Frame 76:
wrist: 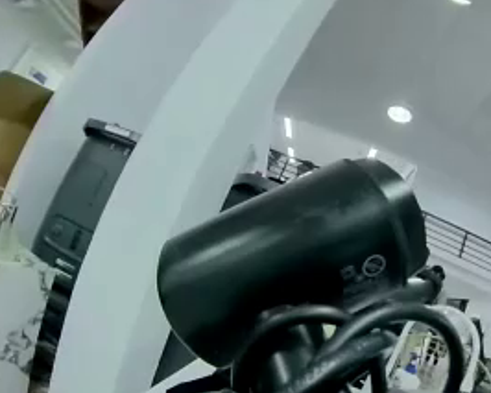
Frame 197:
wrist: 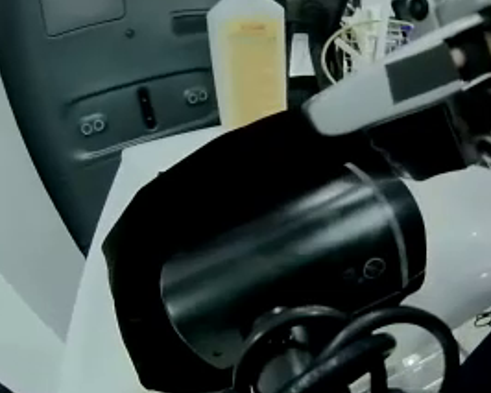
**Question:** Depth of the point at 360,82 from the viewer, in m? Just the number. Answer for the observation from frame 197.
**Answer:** 0.12

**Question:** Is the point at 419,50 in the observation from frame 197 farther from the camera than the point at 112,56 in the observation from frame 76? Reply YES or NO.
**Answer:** NO.

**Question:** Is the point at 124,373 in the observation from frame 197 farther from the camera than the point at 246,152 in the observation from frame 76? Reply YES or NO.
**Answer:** NO.

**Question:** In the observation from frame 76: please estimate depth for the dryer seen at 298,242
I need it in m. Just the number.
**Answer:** 0.10

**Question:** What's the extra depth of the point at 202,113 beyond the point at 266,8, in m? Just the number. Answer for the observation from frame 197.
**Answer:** 0.32

